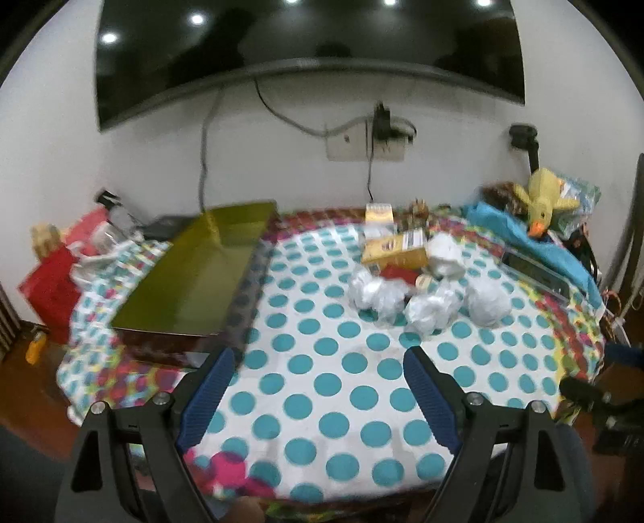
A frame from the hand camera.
Input: distance from camera to the spot at (x=232, y=115) in centimetres? Use a full sentence.
Output: By my estimate, the spot at (x=232, y=115) is 42.1 centimetres from the camera.
Input: How far from the camera would you say the spot at (x=204, y=352) is in centimetres? Use a full sentence.
Output: The camera is separated from the spot at (x=204, y=352) by 19.8 centimetres.
Input: Which is nearer to the camera, would you say: the crumpled plastic-wrapped bundles @ (x=423, y=313) or the spot at (x=199, y=112)? Use a full sentence.
Output: Weighing the crumpled plastic-wrapped bundles @ (x=423, y=313) against the spot at (x=199, y=112) for camera distance, the nearer is the crumpled plastic-wrapped bundles @ (x=423, y=313).
Input: In this picture, how far from the camera is the spot at (x=168, y=390) in centimetres? Use a full sentence.
Output: The spot at (x=168, y=390) appears at a camera distance of 19.6 centimetres.
Input: How far does the camera sit from the spot at (x=446, y=406) in centimetres? Use a full sentence.
Output: The camera is separated from the spot at (x=446, y=406) by 6.5 centimetres.
Input: Find which of the spot at (x=194, y=324) and the spot at (x=420, y=420) lies farther from the camera. Use a full sentence.
Output: Of the spot at (x=194, y=324) and the spot at (x=420, y=420), the one farther from the camera is the spot at (x=194, y=324).
Input: Between the crumpled plastic-wrapped bundles @ (x=423, y=313) and the spot at (x=232, y=115), what's the distance in centimetres? Use a full sentence.
Output: In the real scene, the crumpled plastic-wrapped bundles @ (x=423, y=313) and the spot at (x=232, y=115) are separated by 51.4 centimetres, point to point.
